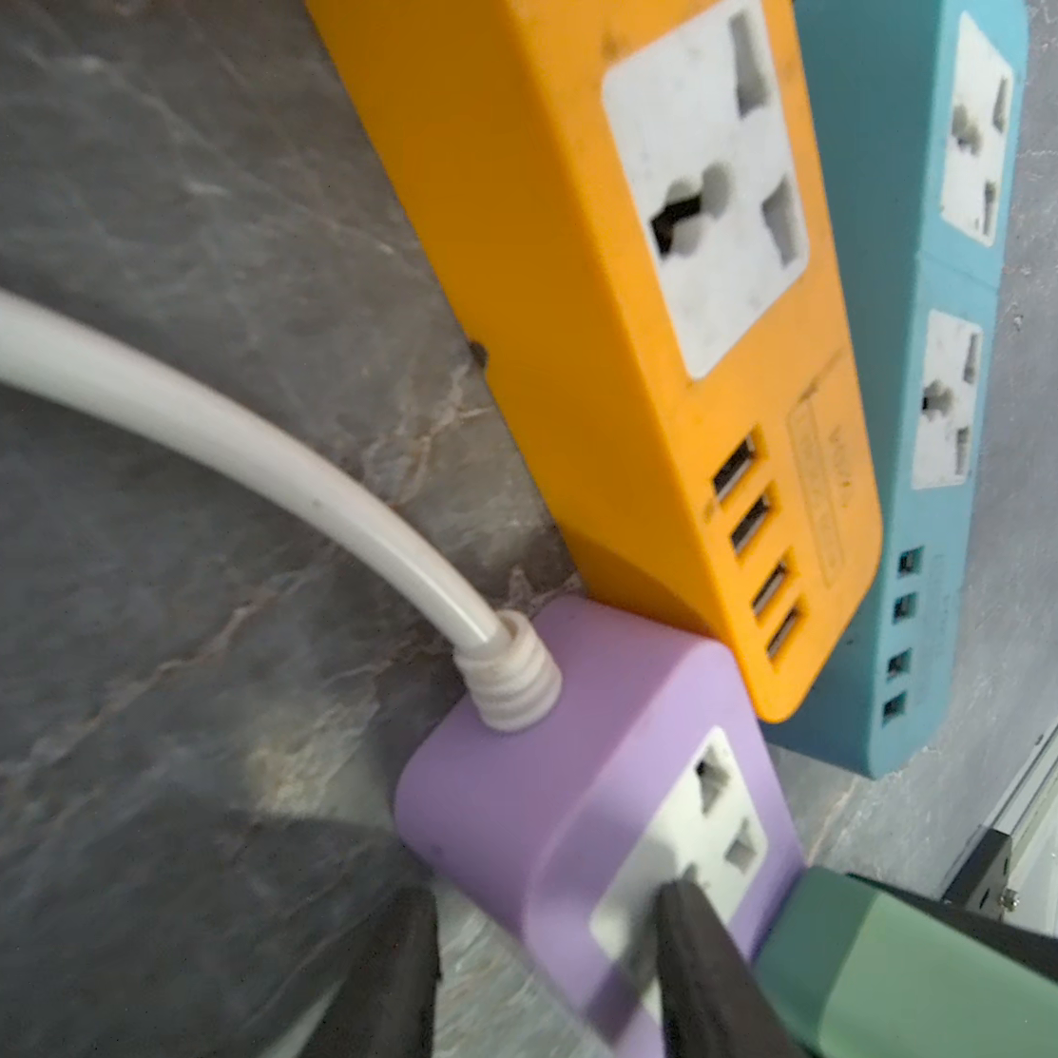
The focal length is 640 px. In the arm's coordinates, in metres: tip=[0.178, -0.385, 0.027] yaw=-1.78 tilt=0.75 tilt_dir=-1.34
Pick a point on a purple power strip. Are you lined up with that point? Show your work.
Purple power strip: pixel (530, 810)
Where the gripper would land if lowered straight down: (526, 931)
Offset right in the picture: about -0.005 m
Offset up in the picture: about 0.022 m
Picture right, in the arm's axes = (cos(yaw), sin(yaw)) = (cos(-1.78), sin(-1.78)) = (-0.208, -0.978)
Picture up, in the arm's axes = (-sin(yaw), cos(yaw)) = (0.978, -0.208)
Move = offset right * picture right + offset up * picture up = -0.005 * (-0.208, -0.978) + 0.022 * (0.978, -0.208) = (0.023, 0.000) m
Target = tip + move = (0.178, -0.385) + (0.023, 0.000) = (0.201, -0.385) m
Length of the move = sqrt(0.023^2 + 0.000^2) = 0.023 m
Lined up (within 0.02 m)? 0.023 >= 0.02, so no
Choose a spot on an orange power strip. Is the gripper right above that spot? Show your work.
Orange power strip: pixel (593, 140)
Where the gripper would land if lowered straight down: (526, 931)
Offset right in the picture: about -0.002 m
Offset up in the picture: about 0.095 m
Picture right, in the arm's axes = (cos(yaw), sin(yaw)) = (cos(-1.78), sin(-1.78)) = (-0.208, -0.978)
Picture up, in the arm's axes = (-sin(yaw), cos(yaw)) = (0.978, -0.208)
Move = offset right * picture right + offset up * picture up = -0.002 * (-0.208, -0.978) + 0.095 * (0.978, -0.208) = (0.093, -0.018) m
Target = tip + move = (0.178, -0.385) + (0.093, -0.018) = (0.271, -0.403) m
Length of the move = sqrt(0.093^2 + (-0.018)^2) = 0.095 m
Lined up (within 0.02 m)? 0.095 >= 0.02, so no
